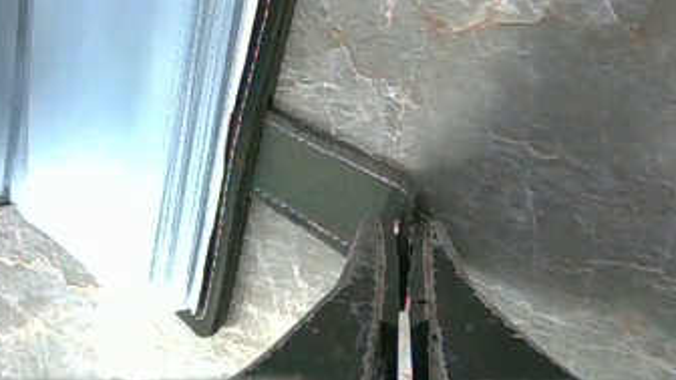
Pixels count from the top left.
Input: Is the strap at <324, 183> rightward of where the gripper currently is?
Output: no
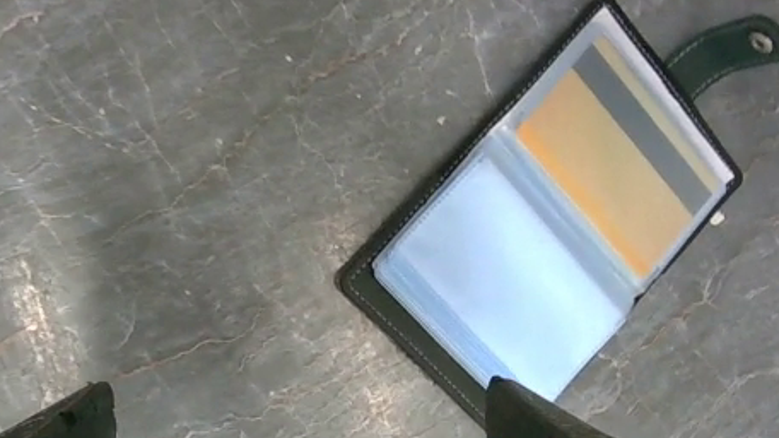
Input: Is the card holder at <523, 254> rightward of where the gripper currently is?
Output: yes
